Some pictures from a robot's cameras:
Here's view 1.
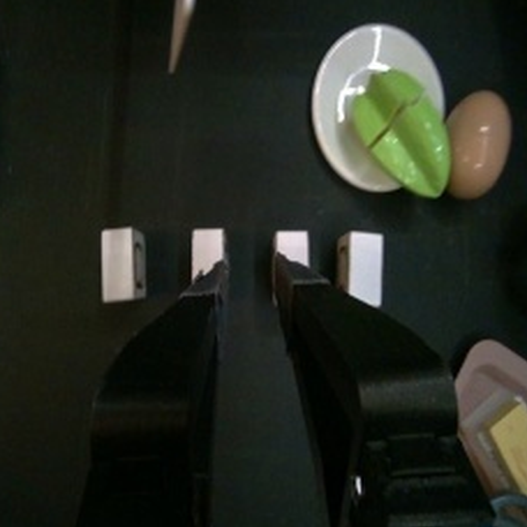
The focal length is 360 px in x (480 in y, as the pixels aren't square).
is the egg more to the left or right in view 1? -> right
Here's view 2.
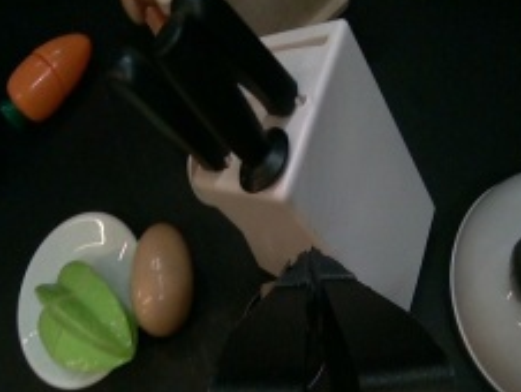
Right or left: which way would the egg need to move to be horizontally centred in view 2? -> right
